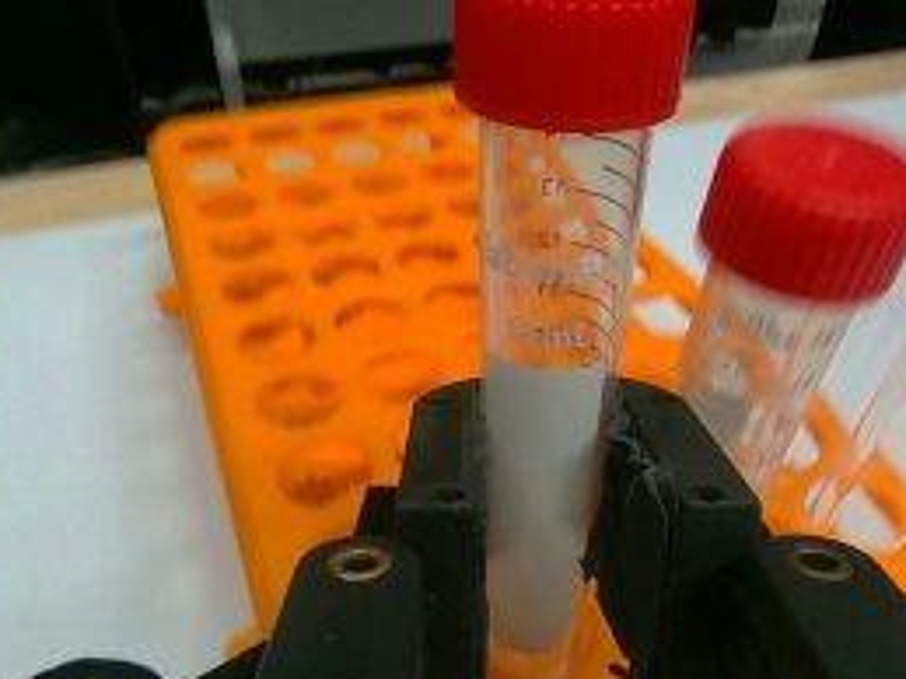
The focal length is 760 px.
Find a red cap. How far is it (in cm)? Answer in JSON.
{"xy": [568, 64], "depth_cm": 5.5}
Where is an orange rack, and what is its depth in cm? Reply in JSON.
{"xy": [316, 194], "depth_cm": 23.2}
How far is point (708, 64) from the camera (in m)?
2.168
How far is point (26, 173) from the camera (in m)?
1.597
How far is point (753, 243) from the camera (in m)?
0.073
